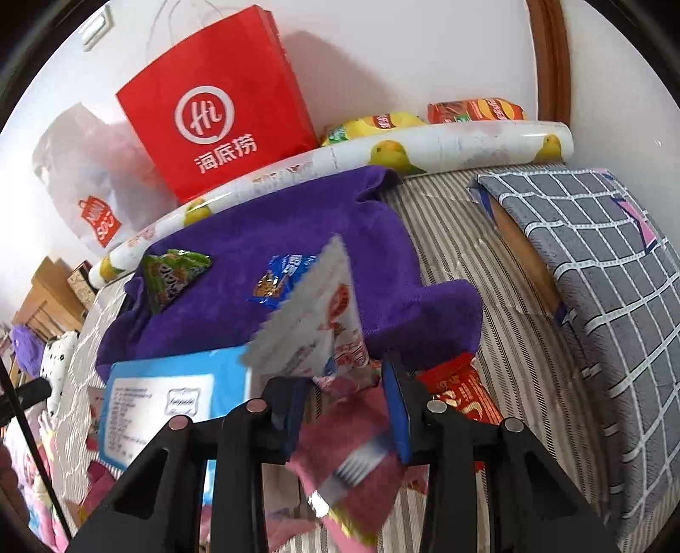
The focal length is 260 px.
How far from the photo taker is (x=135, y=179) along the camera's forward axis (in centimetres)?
28.8

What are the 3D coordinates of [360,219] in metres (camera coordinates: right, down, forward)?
(0.014, -0.064, 0.235)

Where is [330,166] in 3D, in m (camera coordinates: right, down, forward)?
(-0.017, -0.138, 0.271)

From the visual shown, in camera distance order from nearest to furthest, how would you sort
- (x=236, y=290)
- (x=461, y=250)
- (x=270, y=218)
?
(x=461, y=250) → (x=236, y=290) → (x=270, y=218)

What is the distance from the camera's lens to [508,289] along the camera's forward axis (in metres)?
0.176

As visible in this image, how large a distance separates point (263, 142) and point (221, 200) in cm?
9.2

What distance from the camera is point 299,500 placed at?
0.118m

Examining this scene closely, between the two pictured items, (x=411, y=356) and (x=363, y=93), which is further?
(x=363, y=93)

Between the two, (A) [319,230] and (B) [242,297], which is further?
(A) [319,230]

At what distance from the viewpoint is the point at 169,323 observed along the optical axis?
23.7 centimetres

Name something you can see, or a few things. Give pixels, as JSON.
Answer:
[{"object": "pink packet", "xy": [352, 463]}]

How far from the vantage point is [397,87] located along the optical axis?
33.9cm

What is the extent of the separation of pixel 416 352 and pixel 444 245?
11.7cm

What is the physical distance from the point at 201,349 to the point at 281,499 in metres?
0.152

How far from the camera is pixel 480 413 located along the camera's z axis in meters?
0.112

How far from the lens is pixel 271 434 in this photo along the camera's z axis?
0.071 metres

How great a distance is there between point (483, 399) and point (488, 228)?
17.0 centimetres

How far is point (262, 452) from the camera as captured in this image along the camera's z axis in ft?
0.214
